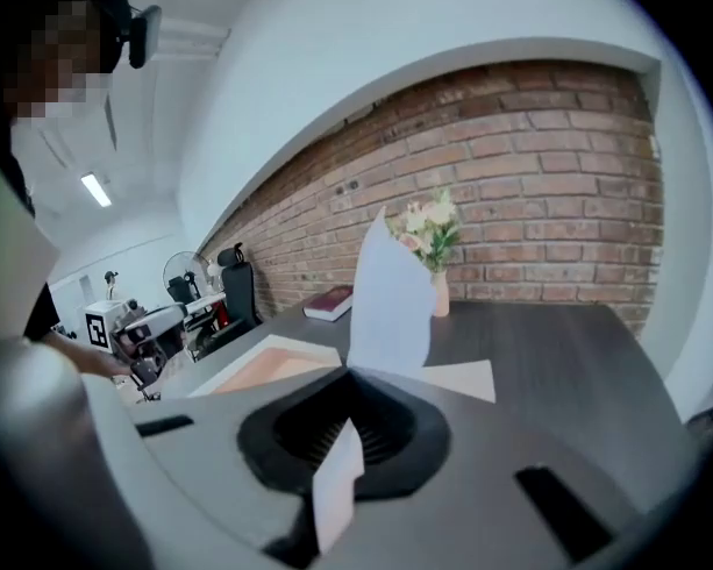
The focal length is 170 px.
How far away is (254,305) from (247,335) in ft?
2.14

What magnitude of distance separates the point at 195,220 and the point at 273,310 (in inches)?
70.85

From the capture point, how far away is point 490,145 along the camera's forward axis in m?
0.33

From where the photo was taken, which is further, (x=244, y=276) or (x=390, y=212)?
(x=244, y=276)

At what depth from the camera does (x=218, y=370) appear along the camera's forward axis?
451mm

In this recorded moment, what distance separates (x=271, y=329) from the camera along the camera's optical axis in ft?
2.17

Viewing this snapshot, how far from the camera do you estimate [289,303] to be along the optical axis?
1227 mm

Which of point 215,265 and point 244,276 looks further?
point 215,265

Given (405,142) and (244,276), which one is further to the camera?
(244,276)

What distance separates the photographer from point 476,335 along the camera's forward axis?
0.38m

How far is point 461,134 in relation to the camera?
14.12 inches

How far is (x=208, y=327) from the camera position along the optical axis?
1305 millimetres

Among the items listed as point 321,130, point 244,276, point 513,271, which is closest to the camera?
point 513,271

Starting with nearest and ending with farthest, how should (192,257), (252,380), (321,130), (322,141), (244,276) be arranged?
(252,380) < (321,130) < (322,141) < (244,276) < (192,257)

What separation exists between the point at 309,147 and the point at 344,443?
0.97 m

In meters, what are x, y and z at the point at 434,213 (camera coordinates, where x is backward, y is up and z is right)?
(-0.321, 0.143, 0.157)

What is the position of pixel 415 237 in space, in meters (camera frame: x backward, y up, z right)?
(-0.357, 0.100, 0.127)

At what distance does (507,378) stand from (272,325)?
78.2 centimetres

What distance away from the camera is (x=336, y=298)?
70.2 centimetres

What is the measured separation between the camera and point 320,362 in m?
0.39

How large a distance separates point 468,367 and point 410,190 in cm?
51.5

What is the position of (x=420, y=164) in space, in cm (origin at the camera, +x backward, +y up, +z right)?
(-46.0, 37.1, 19.8)

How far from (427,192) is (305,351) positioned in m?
0.57
